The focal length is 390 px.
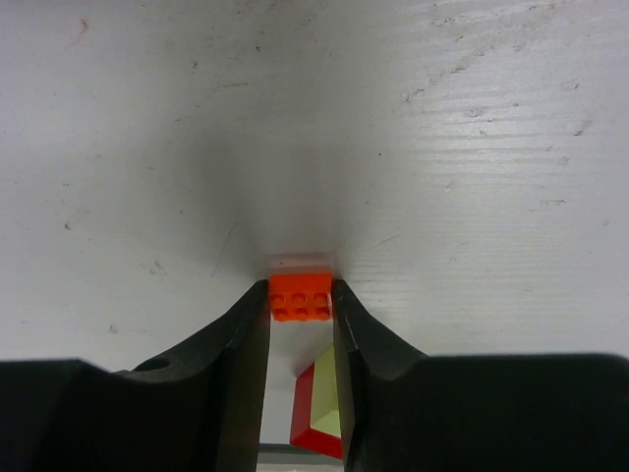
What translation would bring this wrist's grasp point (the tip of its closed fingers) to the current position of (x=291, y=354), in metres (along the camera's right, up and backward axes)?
(-0.006, -0.035, -0.033)

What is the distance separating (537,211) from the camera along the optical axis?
0.12 m

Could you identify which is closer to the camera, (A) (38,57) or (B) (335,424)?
(A) (38,57)

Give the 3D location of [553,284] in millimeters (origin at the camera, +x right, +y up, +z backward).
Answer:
(88, -17, -142)

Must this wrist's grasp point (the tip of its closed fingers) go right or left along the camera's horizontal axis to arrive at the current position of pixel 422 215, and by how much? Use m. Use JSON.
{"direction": "right", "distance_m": 0.040}

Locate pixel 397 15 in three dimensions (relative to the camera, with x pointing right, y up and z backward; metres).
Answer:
(0.019, 0.053, -0.091)

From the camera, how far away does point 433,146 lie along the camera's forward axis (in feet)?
0.36

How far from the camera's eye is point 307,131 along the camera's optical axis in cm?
11.1

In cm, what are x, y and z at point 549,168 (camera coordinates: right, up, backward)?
(6.8, 2.1, -11.3)

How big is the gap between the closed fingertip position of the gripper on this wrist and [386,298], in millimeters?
33

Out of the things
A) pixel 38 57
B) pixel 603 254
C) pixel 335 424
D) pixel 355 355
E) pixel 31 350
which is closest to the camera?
pixel 355 355

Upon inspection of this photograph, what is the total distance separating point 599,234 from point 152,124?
14.5 cm

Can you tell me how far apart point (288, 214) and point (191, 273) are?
0.05m

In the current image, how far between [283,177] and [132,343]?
0.12 m

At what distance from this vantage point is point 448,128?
0.11 m

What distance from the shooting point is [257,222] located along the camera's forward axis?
0.13m

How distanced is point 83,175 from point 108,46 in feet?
0.15

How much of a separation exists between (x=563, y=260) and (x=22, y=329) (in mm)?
237

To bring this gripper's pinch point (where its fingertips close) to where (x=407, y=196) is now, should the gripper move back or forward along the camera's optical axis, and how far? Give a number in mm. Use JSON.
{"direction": "back", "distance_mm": 27}

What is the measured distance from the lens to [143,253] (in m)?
0.15

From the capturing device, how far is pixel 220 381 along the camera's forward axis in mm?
68

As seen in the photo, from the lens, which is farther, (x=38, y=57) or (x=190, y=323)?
(x=190, y=323)

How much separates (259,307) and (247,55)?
0.226 feet

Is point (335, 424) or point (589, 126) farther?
point (335, 424)

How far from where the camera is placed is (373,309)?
157 millimetres

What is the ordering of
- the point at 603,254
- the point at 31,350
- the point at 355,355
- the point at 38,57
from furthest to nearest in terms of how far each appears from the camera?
the point at 31,350 > the point at 603,254 > the point at 38,57 > the point at 355,355

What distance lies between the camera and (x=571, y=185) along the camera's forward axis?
0.12 m
